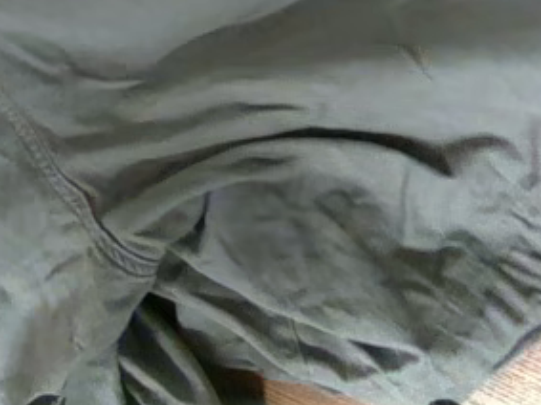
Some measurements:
Input: Looking at this photo, what's the depth of the spot at (157,214)?
[1] 54.5 cm
[2] 30.8 cm
Output: [2] 30.8 cm
Input: Let me know the depth of the spot at (190,176).
[1] 69.6 cm
[2] 104.8 cm
[3] 30.7 cm
[4] 46.3 cm
Output: [3] 30.7 cm
Input: the spot at (287,256) further than 40 cm from cam
[1] No
[2] Yes
Output: [1] No
Input: Between the spot at (436,39) and the spot at (75,335), which is at greater depth?
[1] the spot at (75,335)
[2] the spot at (436,39)
Output: [1] the spot at (75,335)
Input: How far is the spot at (266,54) from me, looking through this camera?
[1] 105.7 cm
[2] 45.0 cm
[3] 29.4 cm
[4] 69.0 cm
Output: [3] 29.4 cm
Input: Kindly provide the distance between the spot at (436,39) and the spot at (346,159).
[1] 4.5 cm
[2] 6.6 cm
Output: [2] 6.6 cm
Input: I need to know: is the spot at (346,159) over 20 cm from the camera?
[1] Yes
[2] No
Output: [1] Yes
